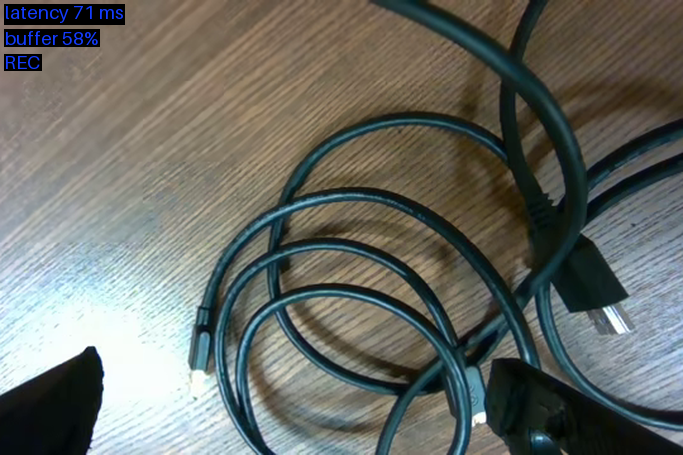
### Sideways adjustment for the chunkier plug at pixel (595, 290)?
right: 95 mm

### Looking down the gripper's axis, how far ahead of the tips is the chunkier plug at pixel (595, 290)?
40 mm

